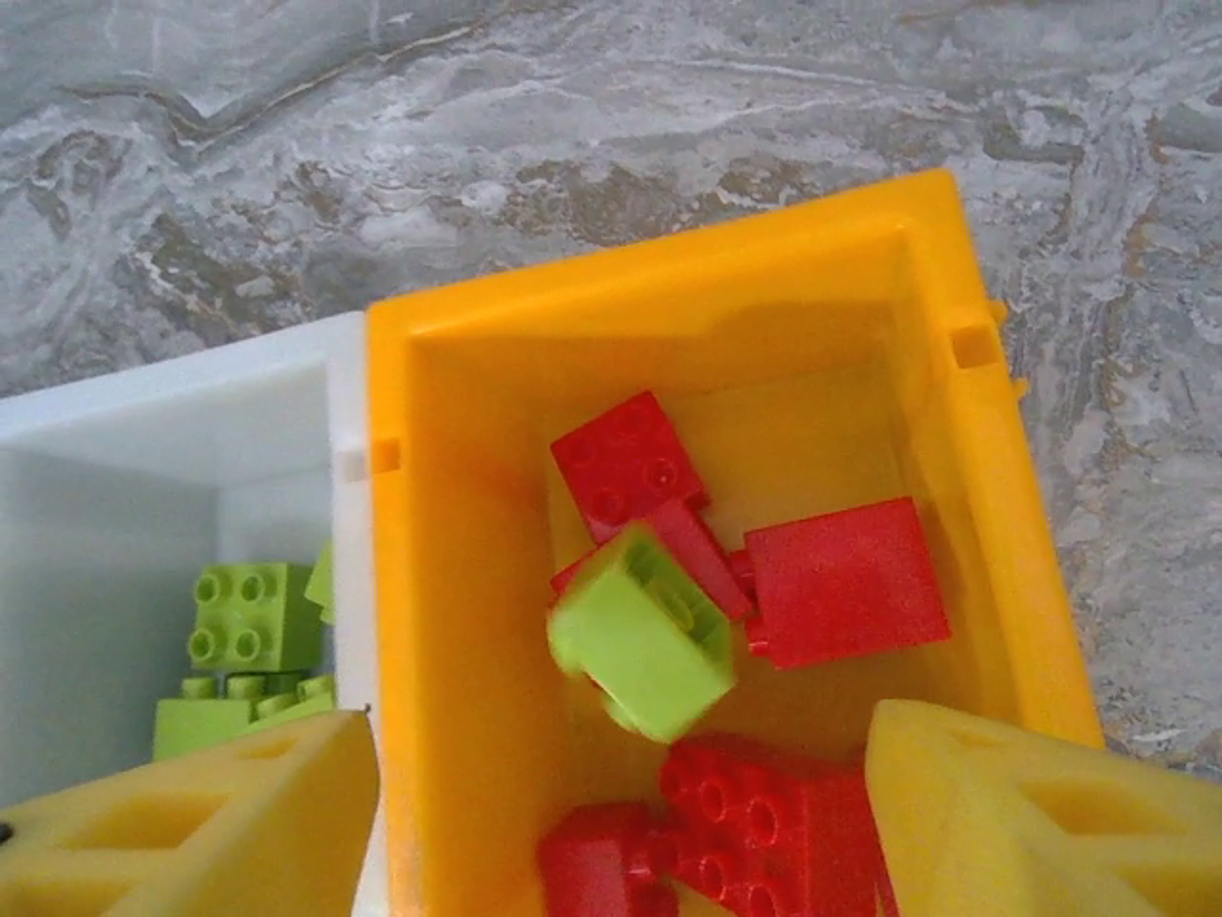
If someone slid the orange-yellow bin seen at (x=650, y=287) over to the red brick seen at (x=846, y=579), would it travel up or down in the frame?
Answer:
down
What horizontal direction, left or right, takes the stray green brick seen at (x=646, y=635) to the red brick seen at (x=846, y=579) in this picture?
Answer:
right
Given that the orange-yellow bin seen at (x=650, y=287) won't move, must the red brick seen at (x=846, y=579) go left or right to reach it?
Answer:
left
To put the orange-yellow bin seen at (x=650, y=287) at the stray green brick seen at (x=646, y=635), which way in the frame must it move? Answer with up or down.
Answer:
down
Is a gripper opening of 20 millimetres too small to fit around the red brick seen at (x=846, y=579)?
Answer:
yep
